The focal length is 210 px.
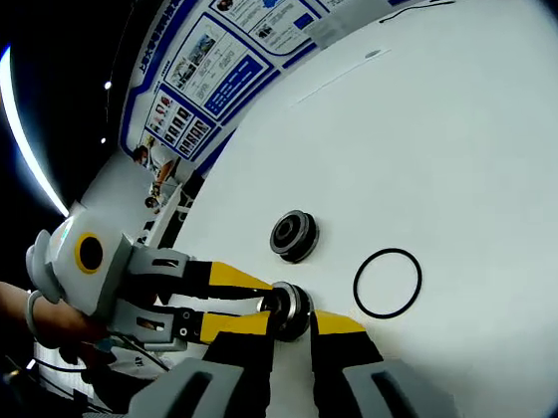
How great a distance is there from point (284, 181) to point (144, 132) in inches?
154.68

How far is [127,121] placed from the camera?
9.400ft

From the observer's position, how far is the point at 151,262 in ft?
0.472

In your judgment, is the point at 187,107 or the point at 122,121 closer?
the point at 187,107

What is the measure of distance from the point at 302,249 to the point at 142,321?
5.40 inches

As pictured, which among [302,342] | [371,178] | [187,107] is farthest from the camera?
[187,107]

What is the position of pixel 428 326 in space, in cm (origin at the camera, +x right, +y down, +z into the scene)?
(7.3, 5.9, 7.2)

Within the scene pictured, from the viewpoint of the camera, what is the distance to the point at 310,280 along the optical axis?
0.151 metres

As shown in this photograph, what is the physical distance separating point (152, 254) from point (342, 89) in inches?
14.59

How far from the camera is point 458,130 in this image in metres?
0.110

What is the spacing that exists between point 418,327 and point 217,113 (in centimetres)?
294.6

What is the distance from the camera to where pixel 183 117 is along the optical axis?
267.6 cm

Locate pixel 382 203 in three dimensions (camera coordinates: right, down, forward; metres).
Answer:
(0.074, -0.004, 0.139)

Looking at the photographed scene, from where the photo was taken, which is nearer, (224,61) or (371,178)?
(371,178)

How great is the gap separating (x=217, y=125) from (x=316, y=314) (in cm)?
302.9

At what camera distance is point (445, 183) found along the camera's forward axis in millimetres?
105

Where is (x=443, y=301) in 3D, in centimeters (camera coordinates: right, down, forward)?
(8.1, 4.6, 7.4)

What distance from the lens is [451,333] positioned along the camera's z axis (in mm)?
61

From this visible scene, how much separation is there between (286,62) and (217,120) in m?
1.278

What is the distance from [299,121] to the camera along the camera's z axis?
0.368 meters

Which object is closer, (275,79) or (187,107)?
(275,79)

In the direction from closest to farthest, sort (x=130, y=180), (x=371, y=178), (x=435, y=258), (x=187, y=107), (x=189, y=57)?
(x=435, y=258)
(x=371, y=178)
(x=189, y=57)
(x=187, y=107)
(x=130, y=180)

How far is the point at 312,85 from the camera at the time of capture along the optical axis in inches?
18.44
